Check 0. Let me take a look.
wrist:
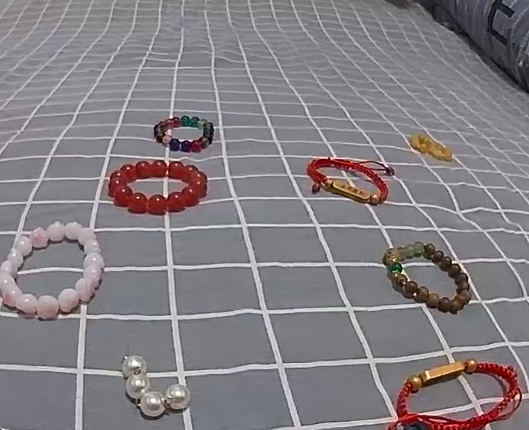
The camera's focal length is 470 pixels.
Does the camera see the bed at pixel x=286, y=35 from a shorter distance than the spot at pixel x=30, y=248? No
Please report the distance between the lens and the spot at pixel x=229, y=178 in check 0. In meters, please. 0.372 m
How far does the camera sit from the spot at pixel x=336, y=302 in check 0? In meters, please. 0.267 m
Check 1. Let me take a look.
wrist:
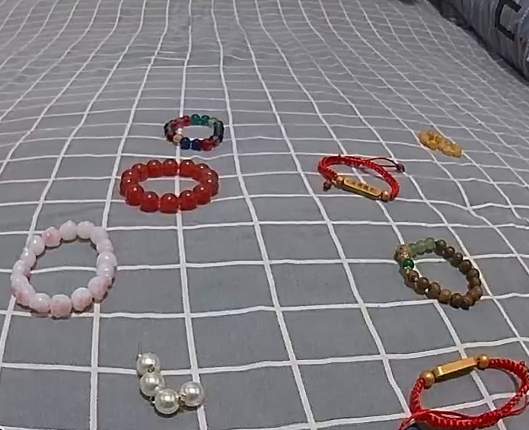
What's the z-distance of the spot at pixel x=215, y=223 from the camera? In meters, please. 0.311 m
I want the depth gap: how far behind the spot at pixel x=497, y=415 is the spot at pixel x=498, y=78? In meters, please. 0.664 m
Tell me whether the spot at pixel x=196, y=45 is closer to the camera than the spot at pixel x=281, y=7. Yes
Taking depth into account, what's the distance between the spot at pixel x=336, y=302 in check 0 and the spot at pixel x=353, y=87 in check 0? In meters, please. 0.471 m
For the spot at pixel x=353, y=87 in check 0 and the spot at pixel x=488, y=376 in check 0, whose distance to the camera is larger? The spot at pixel x=353, y=87 in check 0
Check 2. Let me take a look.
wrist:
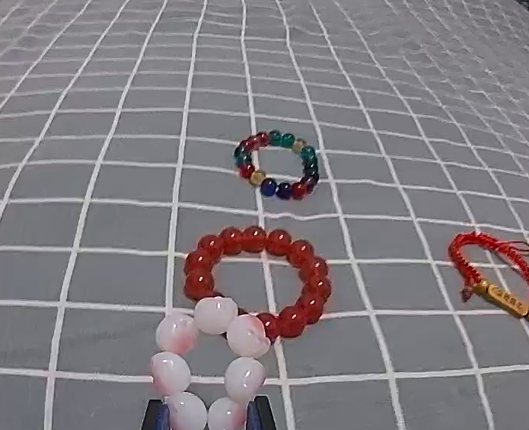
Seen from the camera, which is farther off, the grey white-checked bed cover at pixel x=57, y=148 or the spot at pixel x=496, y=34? The spot at pixel x=496, y=34
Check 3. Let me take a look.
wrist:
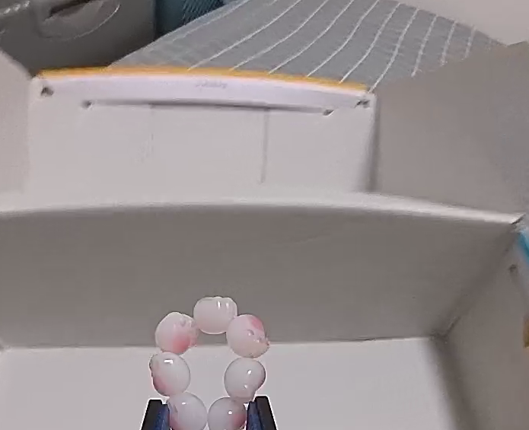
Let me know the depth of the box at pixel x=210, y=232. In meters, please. 0.230 m
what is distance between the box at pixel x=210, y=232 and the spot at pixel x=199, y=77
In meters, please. 0.252 m
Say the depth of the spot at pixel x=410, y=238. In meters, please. 0.255 m
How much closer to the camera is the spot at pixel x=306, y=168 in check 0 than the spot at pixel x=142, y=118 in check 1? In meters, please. 0.061 m
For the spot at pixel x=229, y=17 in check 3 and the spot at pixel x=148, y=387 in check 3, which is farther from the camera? The spot at pixel x=229, y=17 in check 3
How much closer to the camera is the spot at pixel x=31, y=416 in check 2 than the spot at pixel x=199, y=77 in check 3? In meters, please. 0.279 m
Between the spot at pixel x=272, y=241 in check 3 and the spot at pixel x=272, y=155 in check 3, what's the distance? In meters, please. 0.229 m
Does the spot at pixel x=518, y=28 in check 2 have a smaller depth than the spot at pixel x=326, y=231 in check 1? No
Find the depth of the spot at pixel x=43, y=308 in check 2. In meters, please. 0.196 m
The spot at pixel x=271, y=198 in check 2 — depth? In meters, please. 0.288 m
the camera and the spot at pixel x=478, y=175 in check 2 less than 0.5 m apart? Yes
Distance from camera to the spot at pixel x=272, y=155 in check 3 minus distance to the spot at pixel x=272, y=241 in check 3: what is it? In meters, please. 0.217 m
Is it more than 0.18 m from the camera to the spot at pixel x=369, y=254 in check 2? Yes
